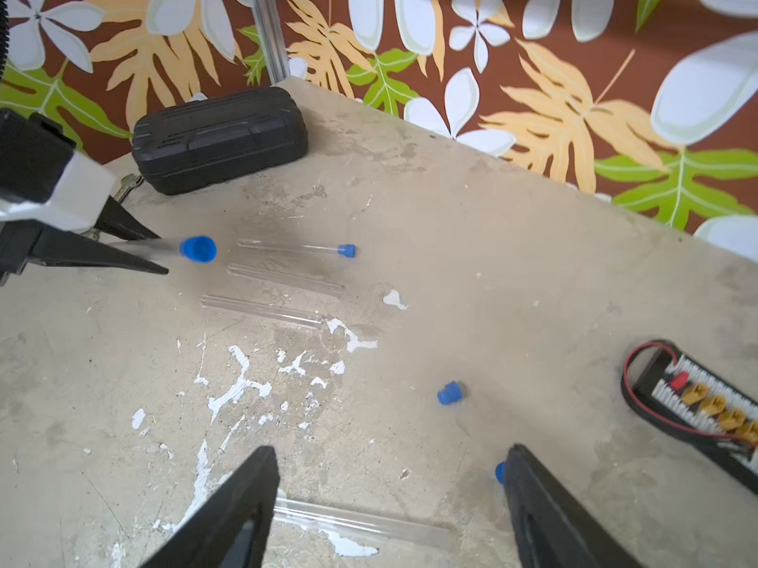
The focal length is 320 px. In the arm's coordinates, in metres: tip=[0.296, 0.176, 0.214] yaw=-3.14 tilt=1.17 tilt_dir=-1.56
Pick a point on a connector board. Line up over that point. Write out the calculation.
Connector board: at (743, 442)
Spot straight below the gripper: (392, 533)
Error right in the image ≈ 0.284 m
Error up in the image ≈ 0.057 m
Image right, in the arm's axes = (cos(yaw), sin(yaw)) = (cos(-3.14), sin(-3.14)) = (-1.000, -0.002)
Image up, in the arm's axes = (-sin(yaw), cos(yaw)) = (0.002, -1.000)
Move = error right · image right + error up · image up = 0.284 · (-1.000, -0.002) + 0.057 · (0.002, -1.000) = (-0.284, -0.058) m
New position = tip + move = (0.296, 0.176) + (-0.284, -0.058) = (0.012, 0.118) m
Length of the move = √((-0.284)² + (-0.058)²) = 0.290 m
Already lined up (within 0.02 m)? 0.290 ≥ 0.02, so no
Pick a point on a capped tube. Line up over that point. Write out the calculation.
Capped tube: at (294, 248)
Spot straight below the gripper: (392, 533)
Error right in the image ≈ -0.133 m
Error up in the image ≈ 0.283 m
Image right, in the arm's axes = (cos(yaw), sin(yaw)) = (cos(-3.14), sin(-3.14)) = (-1.000, -0.002)
Image up, in the arm's axes = (-sin(yaw), cos(yaw)) = (0.002, -1.000)
Move = error right · image right + error up · image up = -0.133 · (-1.000, -0.002) + 0.283 · (0.002, -1.000) = (0.134, -0.283) m
New position = tip + move = (0.296, 0.176) + (0.134, -0.283) = (0.430, -0.107) m
Length of the move = √(0.134² + (-0.283)²) = 0.313 m
Already lined up (within 0.02 m)? 0.313 ≥ 0.02, so no
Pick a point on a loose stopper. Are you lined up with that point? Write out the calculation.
Loose stopper: at (450, 394)
Spot straight below the gripper: (392, 533)
Error right in the image ≈ 0.053 m
Error up in the image ≈ 0.097 m
Image right, in the arm's axes = (cos(yaw), sin(yaw)) = (cos(-3.14), sin(-3.14)) = (-1.000, -0.002)
Image up, in the arm's axes = (-sin(yaw), cos(yaw)) = (0.002, -1.000)
Move = error right · image right + error up · image up = 0.053 · (-1.000, -0.002) + 0.097 · (0.002, -1.000) = (-0.053, -0.097) m
New position = tip + move = (0.296, 0.176) + (-0.053, -0.097) = (0.243, 0.079) m
Length of the move = √((-0.053)² + (-0.097)²) = 0.111 m
Lined up (within 0.02 m)? 0.111 ≥ 0.02, so no
